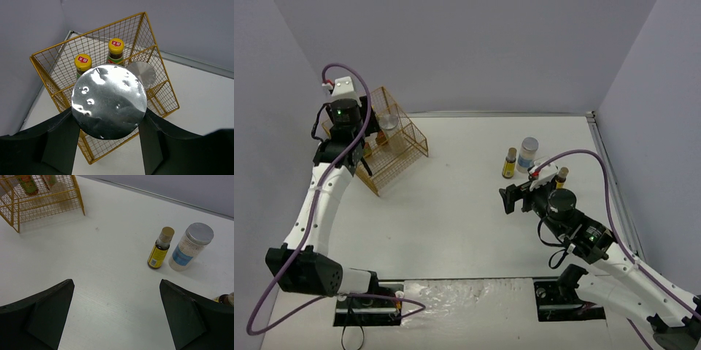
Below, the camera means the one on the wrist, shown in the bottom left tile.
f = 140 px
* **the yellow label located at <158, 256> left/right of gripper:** right
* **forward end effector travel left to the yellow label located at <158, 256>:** 18 cm
